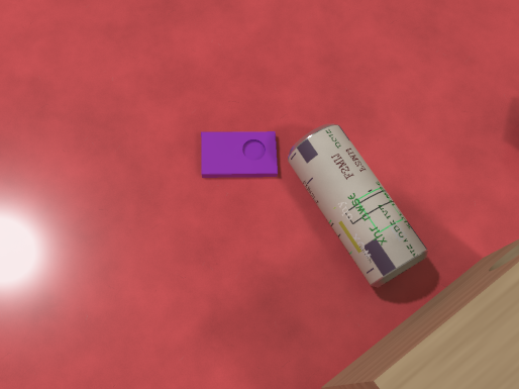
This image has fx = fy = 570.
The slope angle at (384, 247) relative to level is 23 degrees.
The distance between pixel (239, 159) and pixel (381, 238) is 14.2 centimeters.
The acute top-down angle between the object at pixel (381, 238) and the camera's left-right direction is 59 degrees.
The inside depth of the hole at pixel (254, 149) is 0.4 centimeters.
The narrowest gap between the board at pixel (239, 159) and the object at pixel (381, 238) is 1.1 centimeters.
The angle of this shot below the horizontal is 69 degrees.
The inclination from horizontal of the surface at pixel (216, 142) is 0 degrees.
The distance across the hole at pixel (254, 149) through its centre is 2.0 centimeters.
